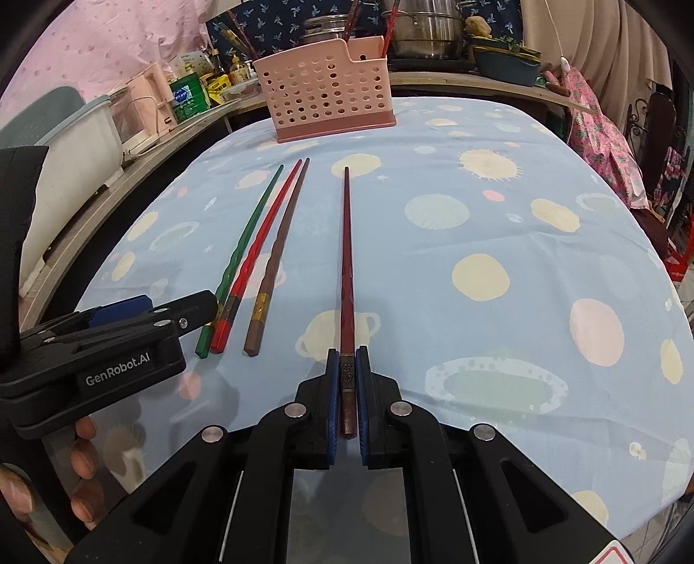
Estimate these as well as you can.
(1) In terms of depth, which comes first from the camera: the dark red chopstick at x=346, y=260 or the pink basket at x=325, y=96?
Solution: The dark red chopstick
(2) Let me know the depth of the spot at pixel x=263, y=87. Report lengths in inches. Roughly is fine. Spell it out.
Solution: Twelve inches
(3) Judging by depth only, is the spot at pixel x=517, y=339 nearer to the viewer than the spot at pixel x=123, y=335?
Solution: No
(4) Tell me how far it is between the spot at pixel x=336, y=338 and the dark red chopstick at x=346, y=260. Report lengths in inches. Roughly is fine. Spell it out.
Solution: Two inches
